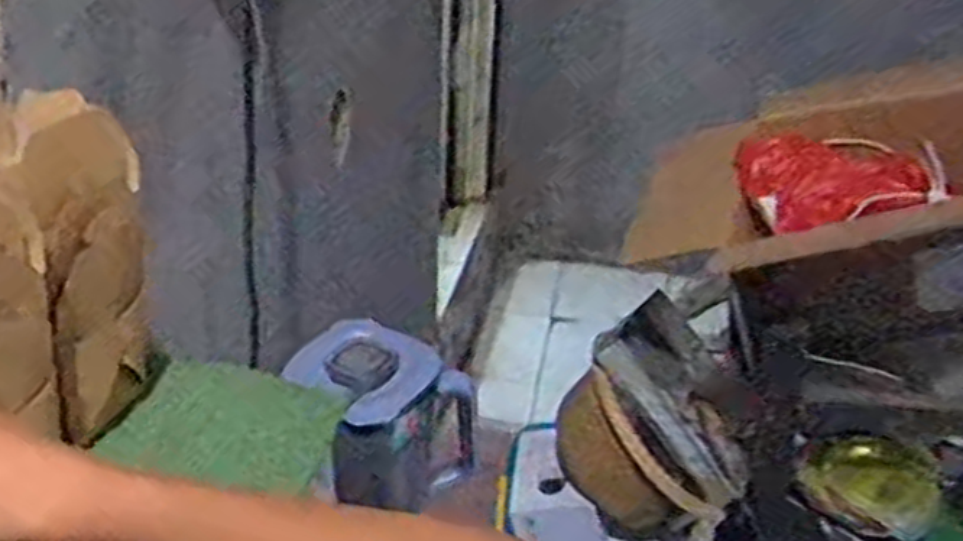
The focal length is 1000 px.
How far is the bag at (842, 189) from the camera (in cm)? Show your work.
Opposite edges: (739, 188), (933, 153)
Real size ≈ 23.0 cm
Size in pixels = √((933 − 739)² + (188 − 153)²) = 197 px
Distance from the camera = focal length × real size / size in pixels = 1000 × 23.0 / 197 = 116.8 cm
